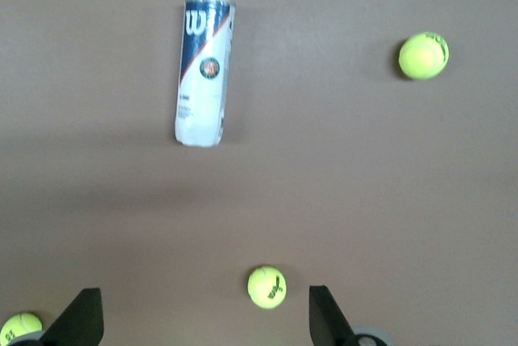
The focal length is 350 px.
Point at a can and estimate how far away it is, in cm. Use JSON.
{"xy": [210, 14], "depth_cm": 48.3}
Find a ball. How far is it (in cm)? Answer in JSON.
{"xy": [423, 55], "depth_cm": 50.1}
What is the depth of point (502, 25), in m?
0.54
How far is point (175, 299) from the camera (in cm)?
66.6
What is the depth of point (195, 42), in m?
0.49
